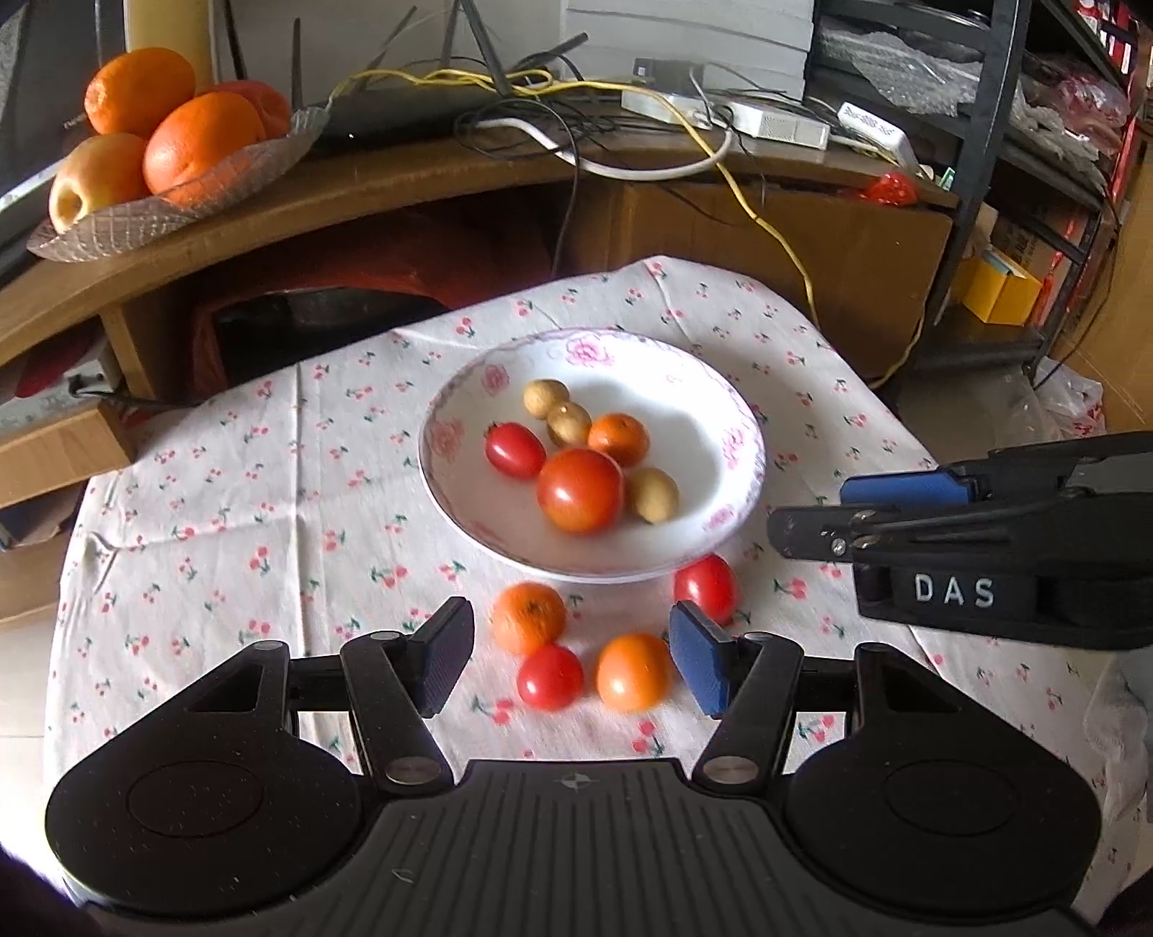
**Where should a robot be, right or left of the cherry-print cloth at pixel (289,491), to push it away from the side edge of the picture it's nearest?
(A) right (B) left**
(B)

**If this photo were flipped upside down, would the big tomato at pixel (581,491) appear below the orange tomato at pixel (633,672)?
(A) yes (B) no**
(A)

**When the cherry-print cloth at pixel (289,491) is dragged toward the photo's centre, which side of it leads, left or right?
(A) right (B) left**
(A)

